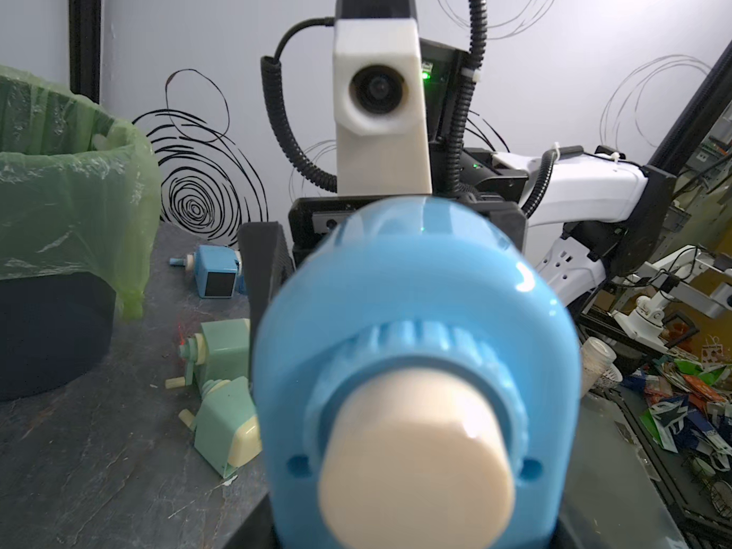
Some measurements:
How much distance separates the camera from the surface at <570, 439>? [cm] About 6 centimetres.
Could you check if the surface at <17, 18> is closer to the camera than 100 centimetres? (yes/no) Yes.
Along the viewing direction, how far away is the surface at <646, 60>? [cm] About 54 centimetres.
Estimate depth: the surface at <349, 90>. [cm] About 14 centimetres.
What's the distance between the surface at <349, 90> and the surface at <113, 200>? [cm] About 29 centimetres.
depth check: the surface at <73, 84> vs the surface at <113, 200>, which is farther The surface at <73, 84>.
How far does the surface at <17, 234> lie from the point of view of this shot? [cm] About 30 centimetres.
